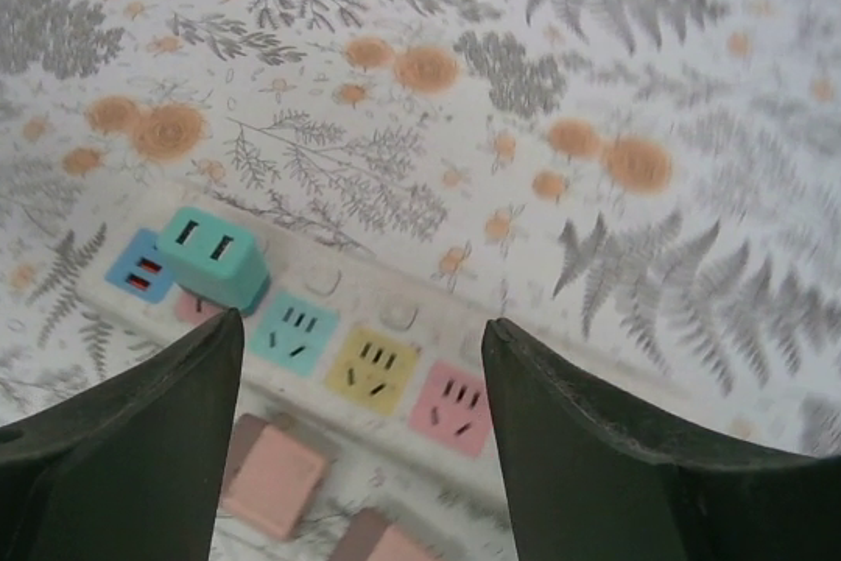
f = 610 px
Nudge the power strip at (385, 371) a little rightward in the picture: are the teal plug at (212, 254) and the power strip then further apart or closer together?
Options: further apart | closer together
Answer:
further apart
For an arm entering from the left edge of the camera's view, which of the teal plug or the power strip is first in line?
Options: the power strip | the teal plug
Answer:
the teal plug
